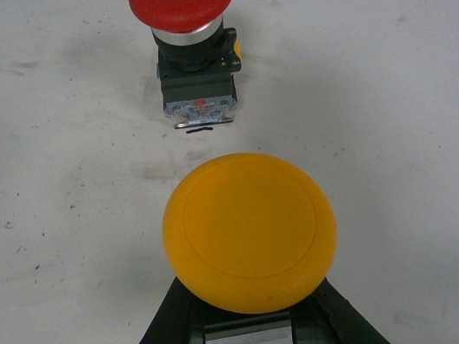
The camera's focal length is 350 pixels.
Trimming the picture from its left side, which would disappear sooner: the yellow button at <249, 225> or the red-capped button at <172, 0>?
(A) the yellow button
(B) the red-capped button
Answer:
B
Which wording, closer to or farther from, turns 'the yellow button at <249, 225> is ___ the lens than the red-capped button at <172, 0>' into a correct statement?
(A) closer to
(B) farther from
Answer:
A
Would choosing the red-capped button at <172, 0> be an error if the request was for whichever of the red-capped button at <172, 0> and the yellow button at <249, 225> is further right in the image?
(A) no
(B) yes
Answer:
B
